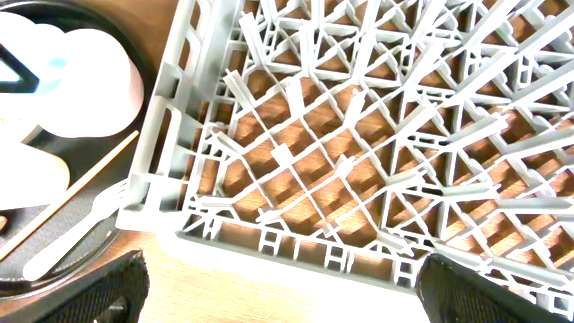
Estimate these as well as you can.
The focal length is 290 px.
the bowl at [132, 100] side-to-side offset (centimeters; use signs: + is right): -17.5
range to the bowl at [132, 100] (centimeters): 33.0
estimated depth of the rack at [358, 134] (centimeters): 31.8
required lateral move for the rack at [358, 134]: right
